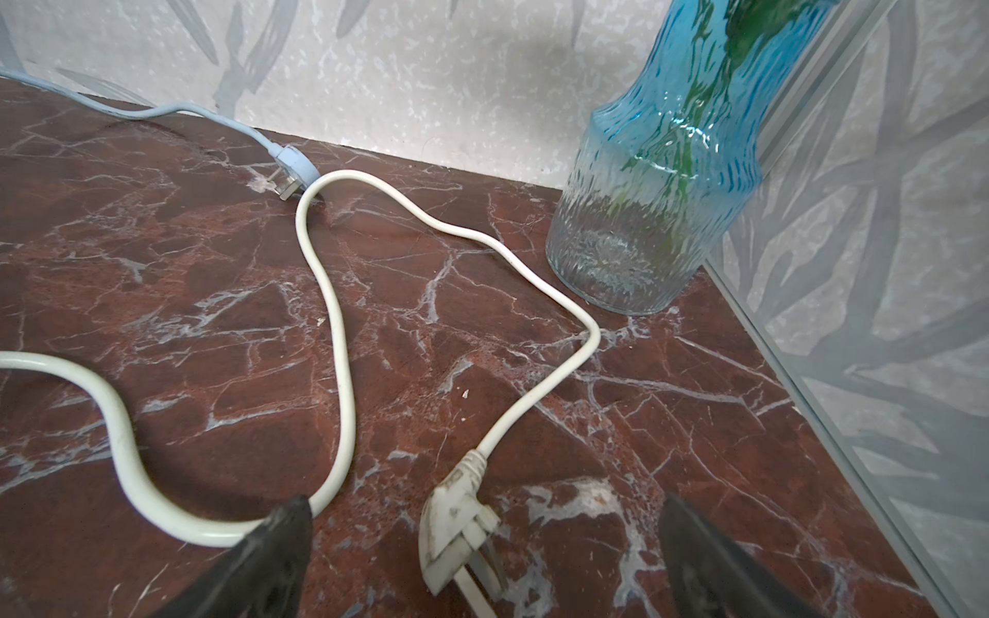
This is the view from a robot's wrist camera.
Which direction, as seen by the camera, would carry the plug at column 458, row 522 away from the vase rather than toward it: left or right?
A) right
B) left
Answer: B
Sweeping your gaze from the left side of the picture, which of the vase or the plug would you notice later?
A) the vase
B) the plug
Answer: A
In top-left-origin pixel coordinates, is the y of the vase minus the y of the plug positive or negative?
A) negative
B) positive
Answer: A
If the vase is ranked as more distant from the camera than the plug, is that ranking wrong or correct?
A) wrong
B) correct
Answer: B
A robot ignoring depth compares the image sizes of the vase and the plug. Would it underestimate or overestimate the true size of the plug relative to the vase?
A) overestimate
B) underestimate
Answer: A
